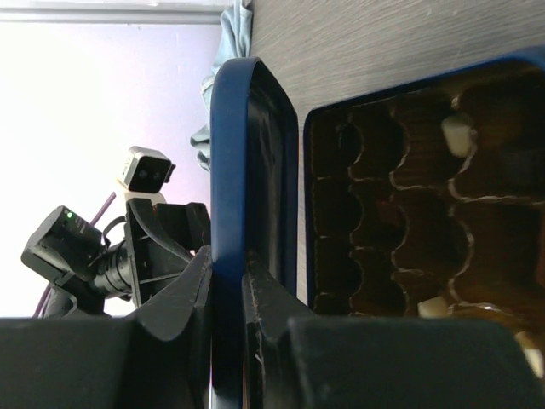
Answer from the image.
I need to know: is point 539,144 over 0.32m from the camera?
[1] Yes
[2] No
2
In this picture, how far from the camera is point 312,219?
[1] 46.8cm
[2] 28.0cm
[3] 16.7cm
2
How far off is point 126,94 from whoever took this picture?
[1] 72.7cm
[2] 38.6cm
1
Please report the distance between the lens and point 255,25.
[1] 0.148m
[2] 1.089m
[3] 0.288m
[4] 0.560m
4
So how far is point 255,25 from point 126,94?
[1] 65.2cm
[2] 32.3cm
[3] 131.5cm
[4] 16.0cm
2
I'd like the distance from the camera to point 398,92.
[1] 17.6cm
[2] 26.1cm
1
